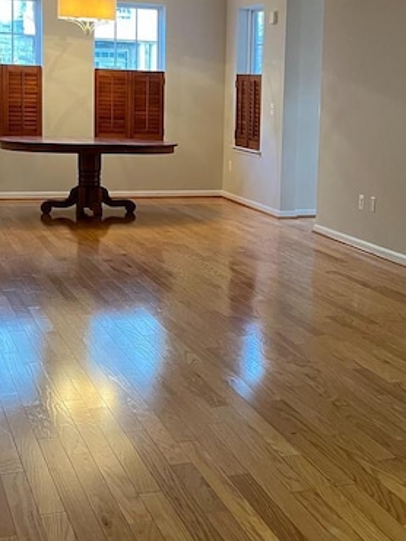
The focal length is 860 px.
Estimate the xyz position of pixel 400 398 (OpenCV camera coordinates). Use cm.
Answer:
(82, 53, 350)

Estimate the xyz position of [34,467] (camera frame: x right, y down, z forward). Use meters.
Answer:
(-0.53, 0.63, 2.88)

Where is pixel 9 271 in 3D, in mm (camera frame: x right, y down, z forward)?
(-1267, -4, 5849)

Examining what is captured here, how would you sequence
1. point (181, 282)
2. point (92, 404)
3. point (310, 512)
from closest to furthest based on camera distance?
point (310, 512) < point (92, 404) < point (181, 282)

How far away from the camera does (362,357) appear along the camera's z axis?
4.05 meters

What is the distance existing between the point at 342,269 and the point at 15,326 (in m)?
2.48

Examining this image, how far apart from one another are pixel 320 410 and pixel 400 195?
3.22 meters

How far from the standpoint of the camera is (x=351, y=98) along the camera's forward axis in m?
6.83

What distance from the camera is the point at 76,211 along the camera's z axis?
8.13 metres

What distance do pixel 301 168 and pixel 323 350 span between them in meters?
4.45

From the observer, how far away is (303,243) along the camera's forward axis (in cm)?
708

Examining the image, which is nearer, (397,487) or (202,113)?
(397,487)

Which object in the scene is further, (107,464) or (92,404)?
(92,404)

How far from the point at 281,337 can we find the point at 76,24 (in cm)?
568

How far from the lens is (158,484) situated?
108 inches

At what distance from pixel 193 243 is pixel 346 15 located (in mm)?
2251

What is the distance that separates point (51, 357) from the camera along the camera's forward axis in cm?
403

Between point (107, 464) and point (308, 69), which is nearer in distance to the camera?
point (107, 464)

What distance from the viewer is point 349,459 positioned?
2917 mm

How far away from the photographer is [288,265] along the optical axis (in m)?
6.18

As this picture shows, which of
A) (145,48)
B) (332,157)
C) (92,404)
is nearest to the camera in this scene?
(92,404)

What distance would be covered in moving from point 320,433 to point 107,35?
695cm

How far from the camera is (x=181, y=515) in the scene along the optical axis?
8.37 ft
